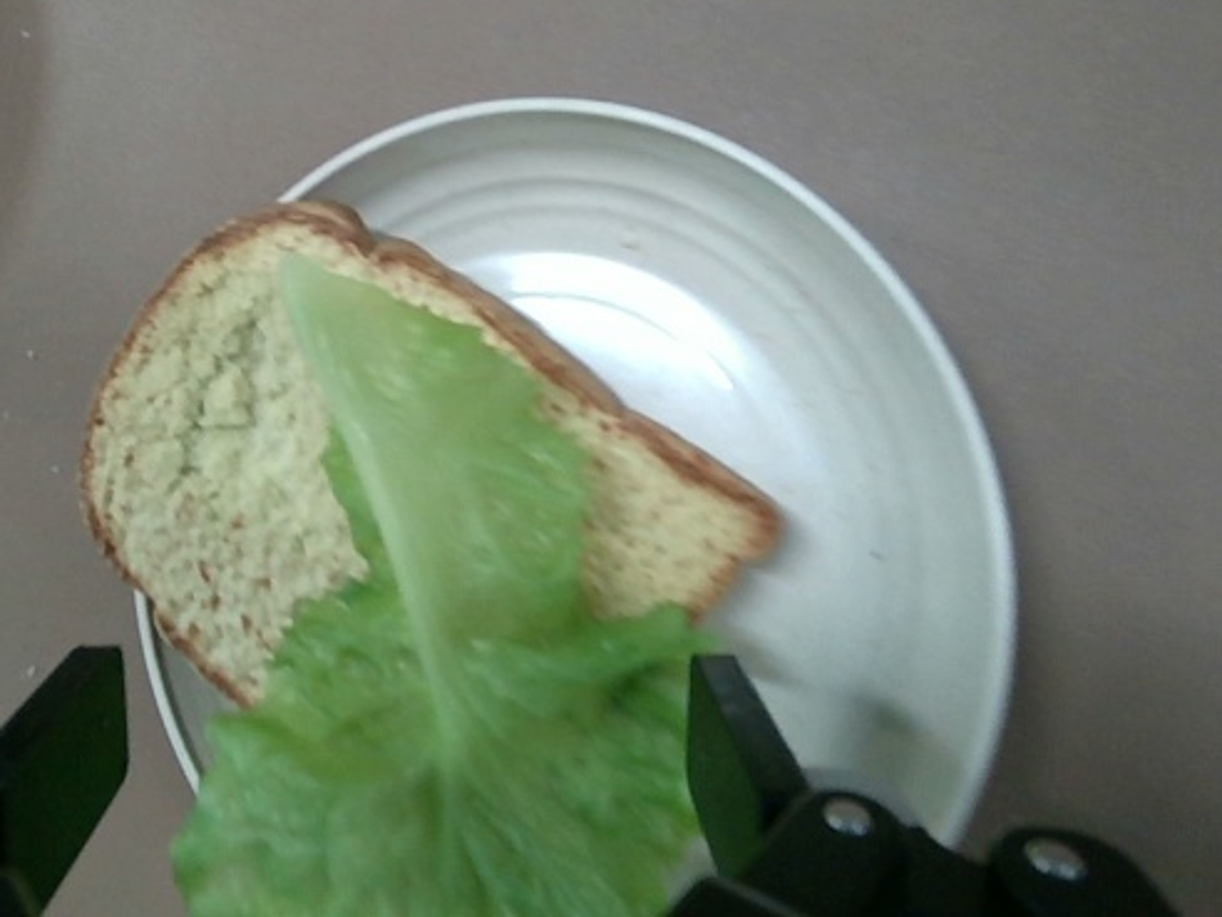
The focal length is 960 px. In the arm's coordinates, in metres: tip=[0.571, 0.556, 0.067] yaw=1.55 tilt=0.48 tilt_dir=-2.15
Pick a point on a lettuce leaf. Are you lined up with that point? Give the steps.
Lettuce leaf: at (458, 749)
Where the gripper would land: (451, 657)
Error right in the picture ≈ -0.001 m
Error up in the picture ≈ -0.017 m
Picture right, in the arm's axes = (cos(yaw), sin(yaw)) = (cos(1.55), sin(1.55)) = (0.021, 1.000)
Picture up, in the arm's axes = (-sin(yaw), cos(yaw)) = (-1.000, 0.021)
Move = error right × picture right + error up × picture up = -0.001 × (0.021, 1.000) + (-0.017) × (-1.000, 0.021) = (0.017, -0.001) m
Target = tip + move = (0.571, 0.556) + (0.017, -0.001) = (0.588, 0.555) m
Distance to move = √(0.017² + (-0.001)²) = 0.017 m
Lined up (within 0.02 m)? 0.017 < 0.02, so yes
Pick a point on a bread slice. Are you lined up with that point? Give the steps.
Bread slice: at (209, 505)
Where the gripper would land: (451, 657)
Error right in the picture ≈ -0.071 m
Error up in the picture ≈ 0.026 m
Picture right, in the arm's axes = (cos(yaw), sin(yaw)) = (cos(1.55), sin(1.55)) = (0.021, 1.000)
Picture up, in the arm's axes = (-sin(yaw), cos(yaw)) = (-1.000, 0.021)
Move = error right × picture right + error up × picture up = -0.071 × (0.021, 1.000) + 0.026 × (-1.000, 0.021) = (-0.027, -0.070) m
Target = tip + move = (0.571, 0.556) + (-0.027, -0.070) = (0.544, 0.486) m
Distance to move = √((-0.027)² + (-0.070)²) = 0.075 m
Lined up (within 0.02 m)? 0.075 ≥ 0.02, so no
